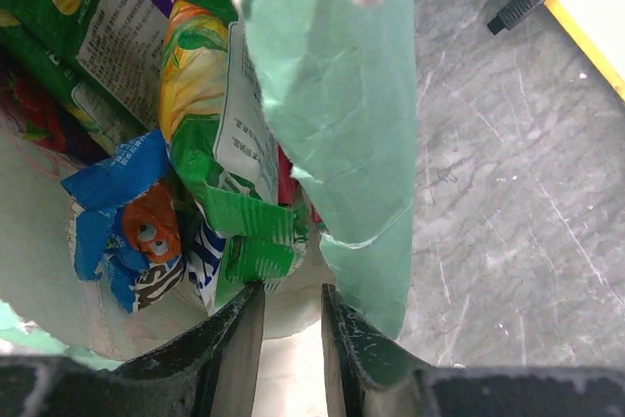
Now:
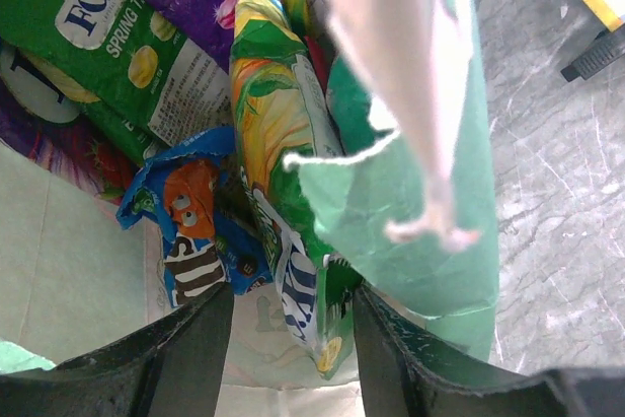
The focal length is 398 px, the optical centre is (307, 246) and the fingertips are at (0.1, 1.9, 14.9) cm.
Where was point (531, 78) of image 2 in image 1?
[461, 33]
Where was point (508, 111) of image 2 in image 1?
[441, 64]
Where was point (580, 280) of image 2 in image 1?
[514, 221]
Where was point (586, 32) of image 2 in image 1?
out of view
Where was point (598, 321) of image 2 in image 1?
[530, 257]
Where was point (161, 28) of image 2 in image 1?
out of view
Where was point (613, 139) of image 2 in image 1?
[534, 89]
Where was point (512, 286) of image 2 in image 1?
[454, 231]
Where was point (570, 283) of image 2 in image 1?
[505, 224]
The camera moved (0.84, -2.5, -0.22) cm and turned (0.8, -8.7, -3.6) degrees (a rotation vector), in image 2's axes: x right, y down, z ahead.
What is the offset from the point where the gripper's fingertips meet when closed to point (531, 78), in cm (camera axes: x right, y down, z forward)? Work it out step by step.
Match in image 1: (461, 33)
Lens distortion: small
Without the rotation = (461, 33) rotated by (-0.8, 8.7, 3.6) degrees = (548, 37)
Parallax in y = 37 - 78 = -41 px
Pixels from centre = 37 - 246 = -209 px
Depth = (focal length · move down - pixels from centre · move ahead) / parallax = (398 · (-2.5) - (-209) · (-0.22)) / (-41) = (-995 - 45.98) / (-41) = -1040.98 / (-41) = 25.4 cm
Right of the camera ≈ 14.5 cm
Down from the camera ≈ -10.8 cm
Offset = (right, down, depth) - fingertips = (14.5, -10.8, 25.4) - (0.1, 1.9, 14.9) = (14.4, -12.7, 10.5) cm
Is that point where the fingertips would close? no
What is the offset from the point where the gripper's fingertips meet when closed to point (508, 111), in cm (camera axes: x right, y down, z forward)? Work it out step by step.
Match in image 1: (441, 64)
Lens distortion: small
Without the rotation = (441, 64) rotated by (-0.8, 8.7, 3.6) degrees = (523, 70)
Parallax in y = 70 - 111 = -41 px
Pixels from centre = 70 - 246 = -176 px
Depth = (focal length · move down - pixels from centre · move ahead) / parallax = (398 · (-2.5) - (-176) · (-0.22)) / (-41) = (-995 - 38.72) / (-41) = -1033.72 / (-41) = 25.2 cm
Right of the camera ≈ 12.9 cm
Down from the camera ≈ -8.6 cm
Offset = (right, down, depth) - fingertips = (12.9, -8.6, 25.2) - (0.1, 1.9, 14.9) = (12.8, -10.5, 10.3) cm
Is that point where the fingertips would close? no
